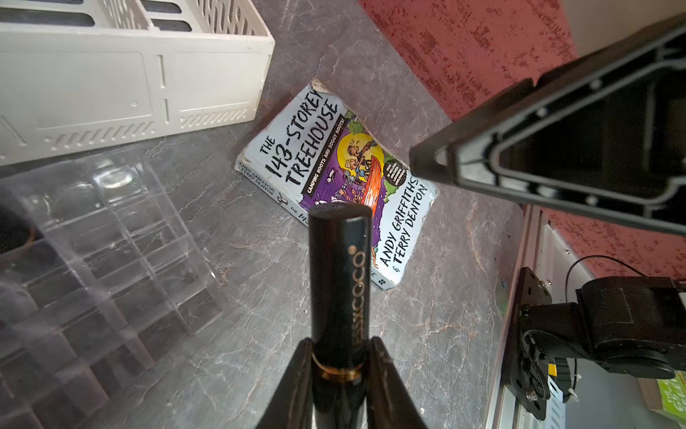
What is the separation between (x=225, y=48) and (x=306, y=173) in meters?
0.111

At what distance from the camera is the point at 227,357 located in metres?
0.175

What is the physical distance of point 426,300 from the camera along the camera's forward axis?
0.289m

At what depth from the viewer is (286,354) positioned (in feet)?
0.638

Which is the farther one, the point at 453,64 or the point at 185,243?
the point at 453,64

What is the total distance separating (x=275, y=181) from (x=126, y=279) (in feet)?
0.412

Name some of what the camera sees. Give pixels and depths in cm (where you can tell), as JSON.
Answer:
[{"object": "black lipstick", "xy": [339, 274], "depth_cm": 6.7}, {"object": "clear organizer", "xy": [99, 238]}]

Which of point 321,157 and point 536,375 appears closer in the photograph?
point 321,157

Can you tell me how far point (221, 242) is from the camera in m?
0.201

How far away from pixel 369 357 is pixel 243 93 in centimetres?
22.5

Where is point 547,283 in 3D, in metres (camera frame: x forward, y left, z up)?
(0.440, -0.378, -0.120)

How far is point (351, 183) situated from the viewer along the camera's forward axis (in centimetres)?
26.1

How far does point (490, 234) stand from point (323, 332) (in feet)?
1.407

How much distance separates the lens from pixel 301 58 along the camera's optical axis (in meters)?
0.340

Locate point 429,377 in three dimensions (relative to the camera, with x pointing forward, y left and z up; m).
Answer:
(0.251, -0.093, -0.160)

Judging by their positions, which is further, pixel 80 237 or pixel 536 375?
pixel 536 375

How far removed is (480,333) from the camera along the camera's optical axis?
1.025ft

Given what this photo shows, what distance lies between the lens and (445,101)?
1.823 ft
